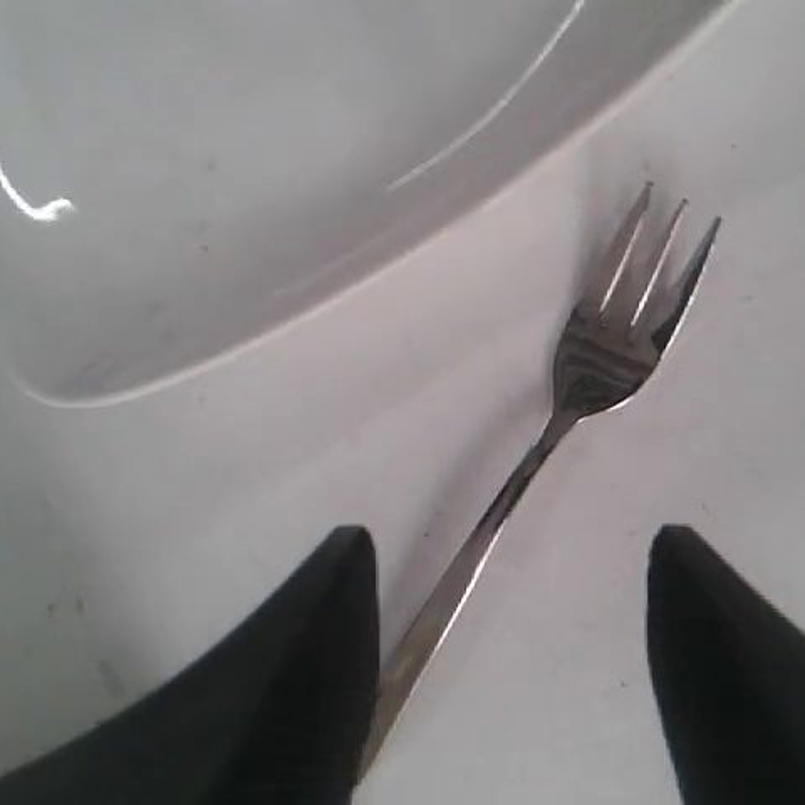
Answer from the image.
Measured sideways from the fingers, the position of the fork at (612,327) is 2 centimeters right.
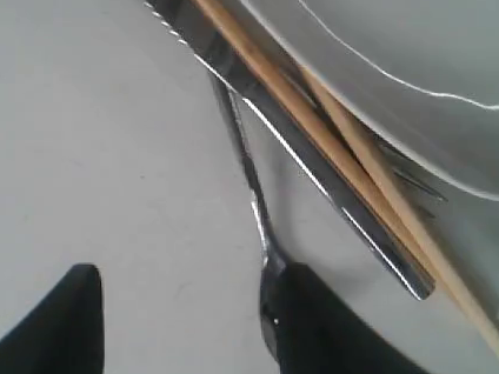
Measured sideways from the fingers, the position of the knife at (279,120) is 4 centimeters right.
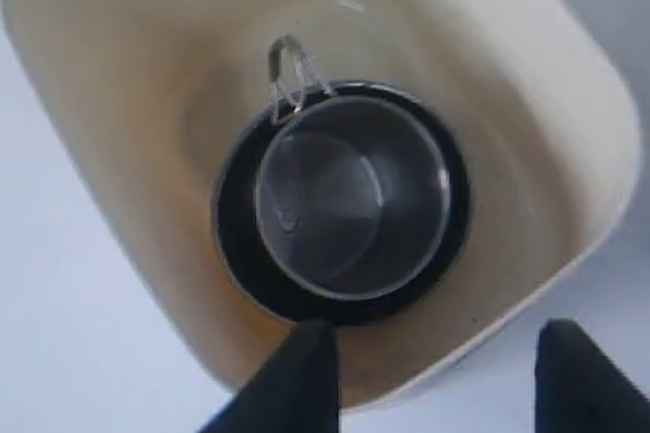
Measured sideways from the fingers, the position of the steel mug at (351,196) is 4 centimeters left.
